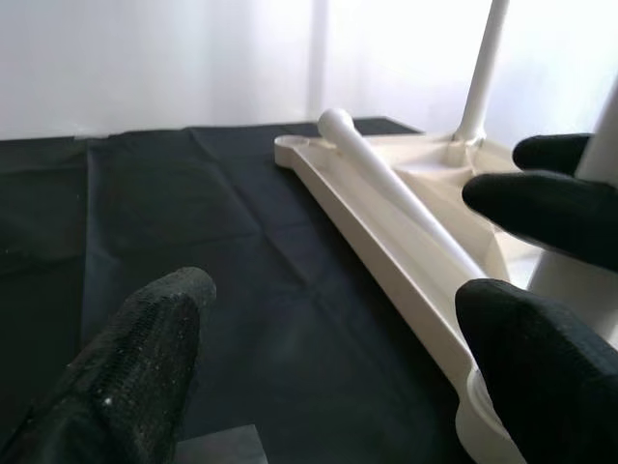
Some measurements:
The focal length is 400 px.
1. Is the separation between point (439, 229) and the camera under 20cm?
no
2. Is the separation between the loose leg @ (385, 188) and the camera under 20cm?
no
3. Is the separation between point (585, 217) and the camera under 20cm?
yes
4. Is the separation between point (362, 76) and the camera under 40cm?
no
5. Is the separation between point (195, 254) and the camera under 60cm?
yes
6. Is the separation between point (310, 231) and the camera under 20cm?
no
